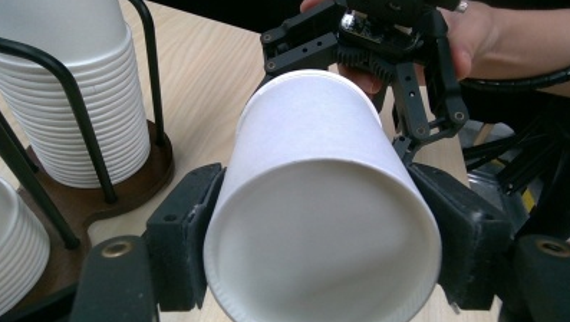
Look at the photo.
- the rack at pixel (127, 181)/the surface at (220, 137) farther from lens: surface at (220, 137)
- measured depth of the surface at (394, 270) (centimeters): 7.3
- the surface at (441, 17) depth estimate (centimeters): 18.4
- the surface at (132, 13) distance to camera (centimeters): 42.5
- depth at the surface at (330, 79) (centimeters): 11.5
